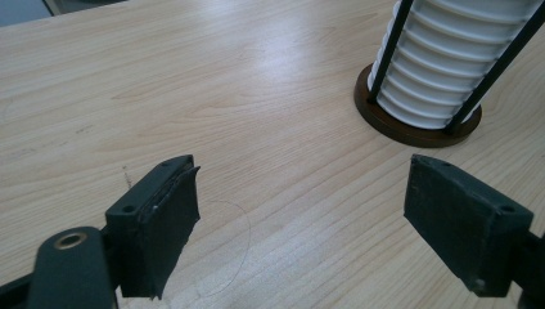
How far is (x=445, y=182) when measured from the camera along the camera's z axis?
0.266ft

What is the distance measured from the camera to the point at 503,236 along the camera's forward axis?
0.214ft

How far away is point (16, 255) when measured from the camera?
0.539 feet

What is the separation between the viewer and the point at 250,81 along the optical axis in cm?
26.7

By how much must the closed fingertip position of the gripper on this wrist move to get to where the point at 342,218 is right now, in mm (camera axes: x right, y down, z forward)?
(37, 35, 72)

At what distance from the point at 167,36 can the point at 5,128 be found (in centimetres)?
17.1

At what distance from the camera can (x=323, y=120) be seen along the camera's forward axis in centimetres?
23.9

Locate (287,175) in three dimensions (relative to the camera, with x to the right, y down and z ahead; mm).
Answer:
(11, 15, 204)

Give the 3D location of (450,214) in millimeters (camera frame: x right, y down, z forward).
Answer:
(51, 17, 79)

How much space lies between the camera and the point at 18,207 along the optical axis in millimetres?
182

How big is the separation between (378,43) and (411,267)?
0.246 meters

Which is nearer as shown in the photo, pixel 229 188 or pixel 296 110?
pixel 229 188

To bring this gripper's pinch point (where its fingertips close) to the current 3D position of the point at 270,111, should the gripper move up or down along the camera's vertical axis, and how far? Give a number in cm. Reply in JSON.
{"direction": "up", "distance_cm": 4.5}

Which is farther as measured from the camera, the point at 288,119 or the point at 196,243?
the point at 288,119

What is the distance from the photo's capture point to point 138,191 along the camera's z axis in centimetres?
7.3

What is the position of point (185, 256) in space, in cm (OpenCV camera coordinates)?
(-5.2, 6.1, 16.7)

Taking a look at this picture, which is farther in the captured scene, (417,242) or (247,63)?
(247,63)

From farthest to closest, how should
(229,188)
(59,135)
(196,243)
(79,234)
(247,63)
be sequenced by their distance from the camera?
(247,63), (59,135), (229,188), (196,243), (79,234)

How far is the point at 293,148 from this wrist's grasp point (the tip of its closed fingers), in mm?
107

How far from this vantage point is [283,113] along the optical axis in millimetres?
242

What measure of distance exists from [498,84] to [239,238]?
29.4cm

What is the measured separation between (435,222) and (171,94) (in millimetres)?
231

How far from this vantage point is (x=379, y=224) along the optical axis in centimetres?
18.3

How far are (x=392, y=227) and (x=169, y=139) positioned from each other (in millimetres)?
176

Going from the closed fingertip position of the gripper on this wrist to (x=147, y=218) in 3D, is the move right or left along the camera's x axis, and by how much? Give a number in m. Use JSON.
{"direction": "left", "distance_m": 0.039}

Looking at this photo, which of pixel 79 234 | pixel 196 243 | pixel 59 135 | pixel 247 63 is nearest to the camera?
pixel 79 234

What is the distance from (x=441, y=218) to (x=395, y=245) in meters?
0.103
